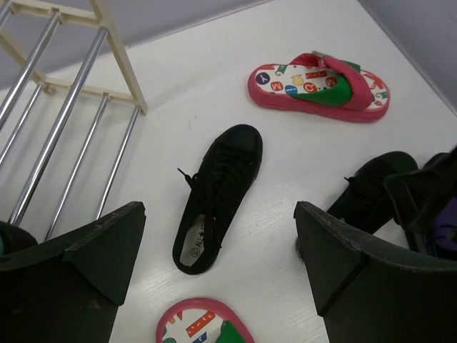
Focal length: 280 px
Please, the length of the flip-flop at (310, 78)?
Approx. 25.0 cm
